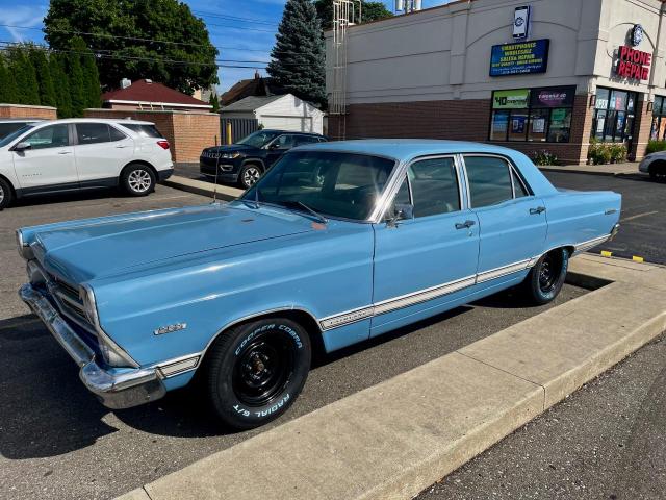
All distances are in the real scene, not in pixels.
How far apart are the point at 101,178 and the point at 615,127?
76.7ft

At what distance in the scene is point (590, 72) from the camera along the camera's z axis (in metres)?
21.7

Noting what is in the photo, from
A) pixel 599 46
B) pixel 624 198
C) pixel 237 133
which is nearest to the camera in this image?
pixel 624 198

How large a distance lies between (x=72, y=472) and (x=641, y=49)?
28536mm

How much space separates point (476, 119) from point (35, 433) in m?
26.3

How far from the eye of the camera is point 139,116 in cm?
2077

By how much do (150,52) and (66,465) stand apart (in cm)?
4871

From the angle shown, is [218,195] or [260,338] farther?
[218,195]

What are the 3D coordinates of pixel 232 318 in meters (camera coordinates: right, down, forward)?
(-0.54, 0.36, 2.77)

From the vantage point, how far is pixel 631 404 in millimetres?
3498

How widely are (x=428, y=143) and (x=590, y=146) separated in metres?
22.1

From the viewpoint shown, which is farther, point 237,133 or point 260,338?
point 237,133

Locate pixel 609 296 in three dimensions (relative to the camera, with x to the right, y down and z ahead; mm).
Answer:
(2741, 459, 5141)

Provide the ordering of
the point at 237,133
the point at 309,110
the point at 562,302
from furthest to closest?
the point at 309,110 > the point at 237,133 > the point at 562,302

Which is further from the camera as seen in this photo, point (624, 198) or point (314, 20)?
point (314, 20)

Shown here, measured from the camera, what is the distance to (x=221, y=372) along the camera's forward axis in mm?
2771

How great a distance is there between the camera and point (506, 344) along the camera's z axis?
4.00 m

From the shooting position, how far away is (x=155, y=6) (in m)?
44.8

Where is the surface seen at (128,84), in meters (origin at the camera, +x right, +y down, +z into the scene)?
(-14.54, -11.73, 36.84)

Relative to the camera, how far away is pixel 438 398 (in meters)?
3.20

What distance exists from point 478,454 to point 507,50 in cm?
2516

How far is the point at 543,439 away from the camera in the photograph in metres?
3.08

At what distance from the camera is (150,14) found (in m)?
44.5
